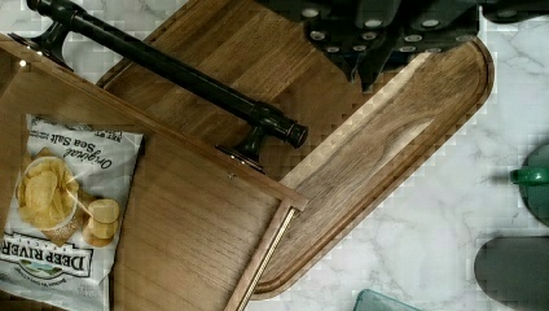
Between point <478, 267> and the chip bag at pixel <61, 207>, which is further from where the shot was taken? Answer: Point <478, 267>.
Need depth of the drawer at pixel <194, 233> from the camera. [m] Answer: 0.413 meters.
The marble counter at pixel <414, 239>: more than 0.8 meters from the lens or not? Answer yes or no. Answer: No.
